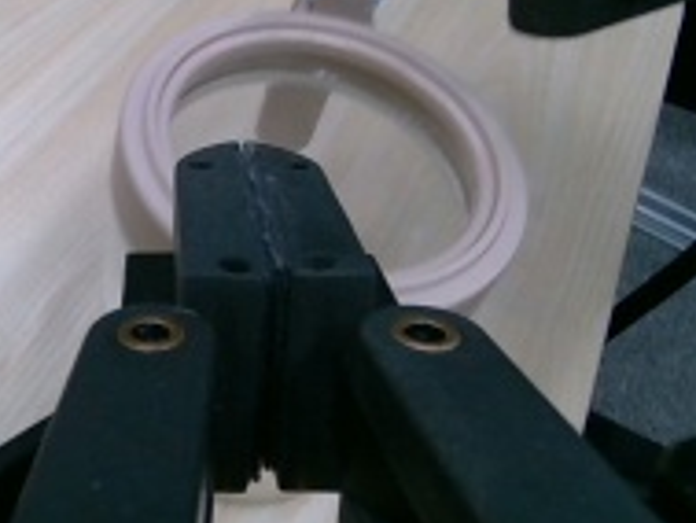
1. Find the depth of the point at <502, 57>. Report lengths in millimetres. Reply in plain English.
The distance between the lens and the point at <502, 57> is 350 millimetres.
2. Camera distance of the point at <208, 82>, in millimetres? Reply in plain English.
The range from the camera to the point at <208, 82> is 172 millimetres.
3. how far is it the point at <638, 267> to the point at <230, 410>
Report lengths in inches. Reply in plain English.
Measured in 3D, the distance from the point at <638, 267> to the point at <230, 410> is 47.3 inches.
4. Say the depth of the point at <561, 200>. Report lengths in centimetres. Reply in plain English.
The point at <561, 200> appears at a camera distance of 30.8 centimetres.
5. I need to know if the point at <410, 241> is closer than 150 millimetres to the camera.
No.
